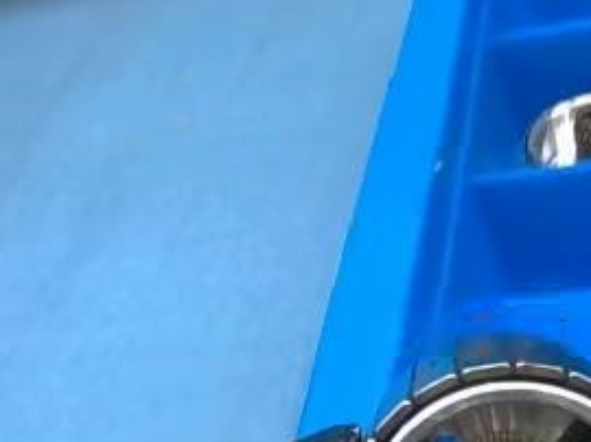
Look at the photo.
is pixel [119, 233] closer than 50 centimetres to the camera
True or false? true
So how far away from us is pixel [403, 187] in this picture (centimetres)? The camera is 15.1 centimetres from pixel [403, 187].
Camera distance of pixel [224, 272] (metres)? Somewhere near 0.251 metres.
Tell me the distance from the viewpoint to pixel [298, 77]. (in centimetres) Around 32.0 centimetres.
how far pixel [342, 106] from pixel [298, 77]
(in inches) Roughly 1.2 inches in a straight line.
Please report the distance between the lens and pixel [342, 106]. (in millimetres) Depth: 298 millimetres.
